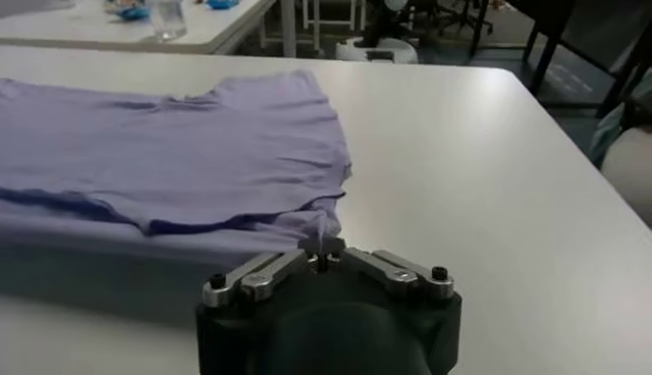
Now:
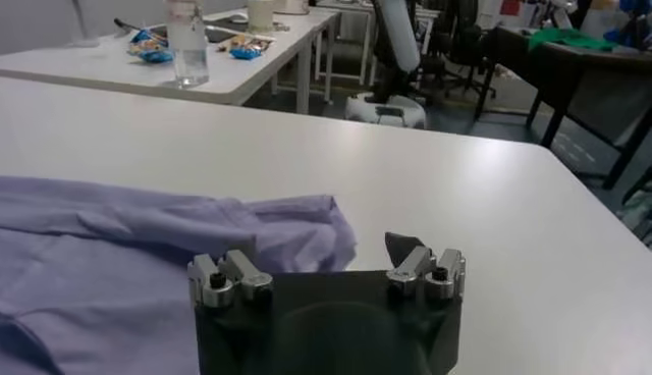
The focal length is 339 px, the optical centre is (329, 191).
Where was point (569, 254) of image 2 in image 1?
[507, 157]
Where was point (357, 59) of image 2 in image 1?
[346, 3]
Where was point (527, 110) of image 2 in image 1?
[523, 43]
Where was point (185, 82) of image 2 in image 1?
[165, 35]
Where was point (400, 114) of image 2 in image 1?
[391, 57]
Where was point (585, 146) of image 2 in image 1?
[582, 76]
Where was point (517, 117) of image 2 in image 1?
[513, 52]
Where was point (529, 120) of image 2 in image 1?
[526, 54]
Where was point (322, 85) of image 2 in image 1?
[311, 33]
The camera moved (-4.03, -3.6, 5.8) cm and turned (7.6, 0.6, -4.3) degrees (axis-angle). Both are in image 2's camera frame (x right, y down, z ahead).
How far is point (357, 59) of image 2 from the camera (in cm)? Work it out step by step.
In image 1: (346, 3)
Lens distortion: small
Without the rotation = (346, 3) rotated by (-7.6, -0.6, 4.3) degrees = (353, 60)
Shift in x = 353 - 357 = -4 px, too small to triangulate
Depth ~ 430.5 cm
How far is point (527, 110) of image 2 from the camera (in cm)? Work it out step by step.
In image 1: (523, 43)
Lens distortion: small
Without the rotation = (523, 43) rotated by (-7.6, -0.6, 4.3) degrees = (518, 108)
Shift in x = 518 - 527 = -9 px, too small to triangulate
Depth ~ 324.3 cm
